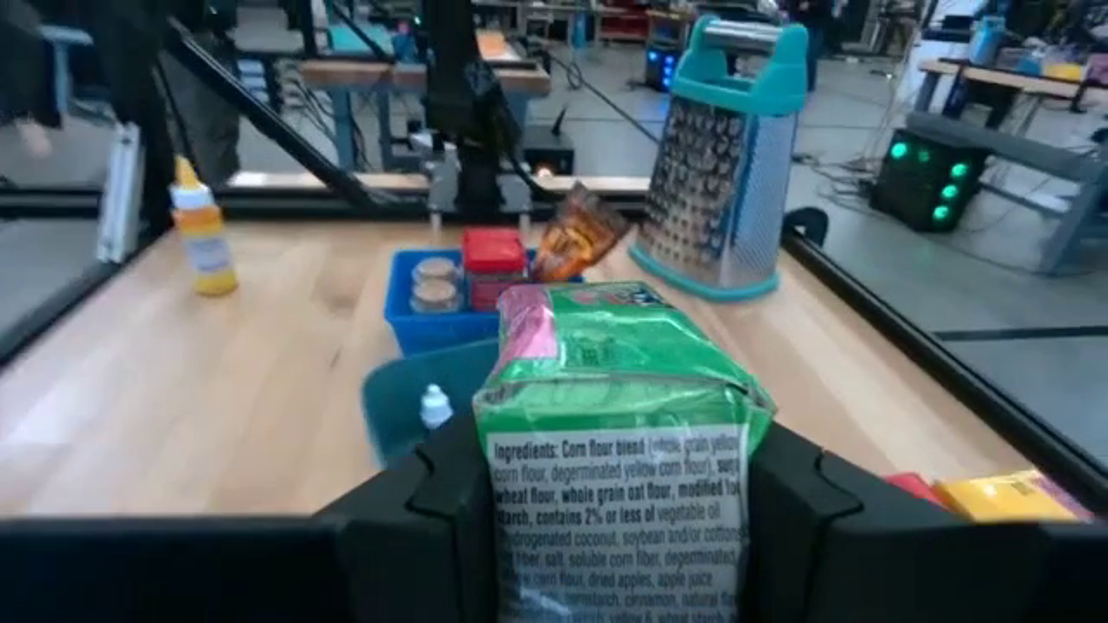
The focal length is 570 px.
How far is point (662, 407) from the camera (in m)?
0.073
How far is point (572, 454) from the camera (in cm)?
7.3
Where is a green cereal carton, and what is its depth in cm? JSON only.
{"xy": [615, 435], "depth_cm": 7.3}
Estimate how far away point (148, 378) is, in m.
0.406
